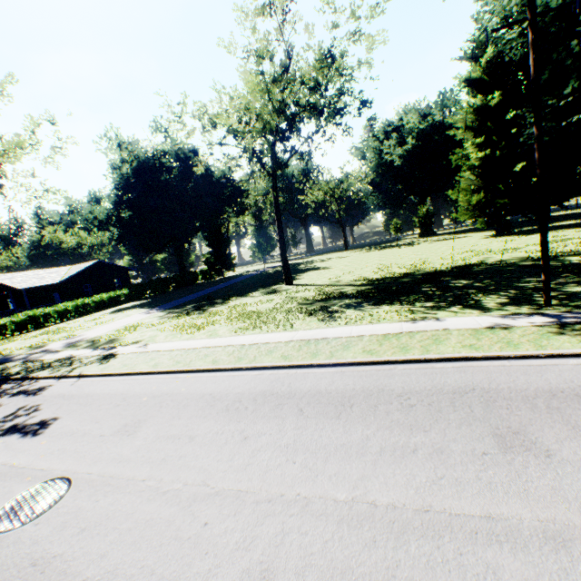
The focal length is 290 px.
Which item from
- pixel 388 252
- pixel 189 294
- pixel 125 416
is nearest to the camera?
pixel 125 416

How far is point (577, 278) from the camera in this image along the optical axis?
41.0 ft

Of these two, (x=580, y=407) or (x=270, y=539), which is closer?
(x=270, y=539)

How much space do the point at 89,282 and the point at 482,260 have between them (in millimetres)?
47467

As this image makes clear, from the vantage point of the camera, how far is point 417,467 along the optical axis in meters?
4.39

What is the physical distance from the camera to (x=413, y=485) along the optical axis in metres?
4.11

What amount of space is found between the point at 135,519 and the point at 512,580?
4.84 metres

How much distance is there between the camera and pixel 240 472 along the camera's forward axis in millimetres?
4973

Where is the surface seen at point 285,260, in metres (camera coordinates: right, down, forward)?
(-0.47, -2.84, 27.11)

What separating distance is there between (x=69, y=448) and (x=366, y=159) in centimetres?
7551

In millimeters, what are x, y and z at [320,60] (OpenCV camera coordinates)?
(2164, -16376, 20672)

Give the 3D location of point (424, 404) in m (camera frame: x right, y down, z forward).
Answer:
(2.71, 2.31, 5.89)

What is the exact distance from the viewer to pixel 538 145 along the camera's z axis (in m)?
9.21

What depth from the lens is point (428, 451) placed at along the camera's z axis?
4660mm

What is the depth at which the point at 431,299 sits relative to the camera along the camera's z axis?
1353cm

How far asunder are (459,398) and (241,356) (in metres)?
6.83

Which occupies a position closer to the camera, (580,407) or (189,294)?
(580,407)

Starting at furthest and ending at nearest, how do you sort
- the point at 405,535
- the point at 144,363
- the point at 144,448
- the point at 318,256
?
the point at 318,256 → the point at 144,363 → the point at 144,448 → the point at 405,535

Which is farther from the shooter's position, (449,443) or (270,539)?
(449,443)

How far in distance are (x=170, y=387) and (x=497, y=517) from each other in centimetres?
843

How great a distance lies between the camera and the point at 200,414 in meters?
7.12

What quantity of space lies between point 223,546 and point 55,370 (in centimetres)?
1331

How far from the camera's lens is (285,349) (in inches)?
404
